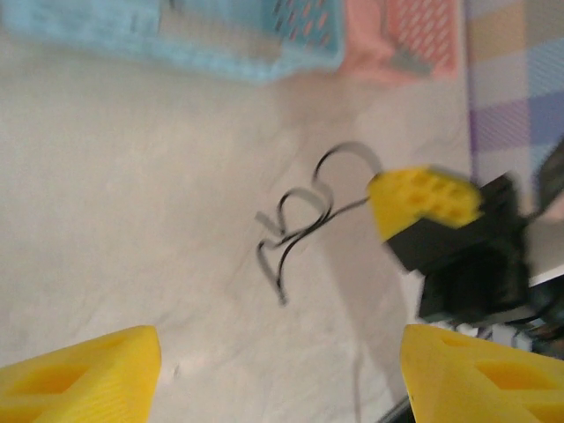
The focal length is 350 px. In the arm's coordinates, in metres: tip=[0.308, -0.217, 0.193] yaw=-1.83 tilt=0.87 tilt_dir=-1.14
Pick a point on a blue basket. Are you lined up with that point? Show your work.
Blue basket: pixel (304, 28)
Spot straight below the gripper: (95, 280)
Gap right in the picture ≈ 0.134 m
Gap up in the picture ≈ 0.194 m
Picture right, in the arm's axes = (cos(yaw), sin(yaw)) = (cos(-1.83), sin(-1.83)) = (-0.256, -0.967)
Picture up, in the arm's axes = (-sin(yaw), cos(yaw)) = (0.967, -0.256)
Move = gap right × picture right + gap up × picture up = 0.134 × (-0.256, -0.967) + 0.194 × (0.967, -0.256) = (0.153, -0.179) m
New position = tip + move = (0.308, -0.217) + (0.153, -0.179) = (0.461, -0.396) m
Length of the move = √(0.153² + (-0.179)²) = 0.235 m
Lined up (within 0.02 m)? 0.235 ≥ 0.02, so no
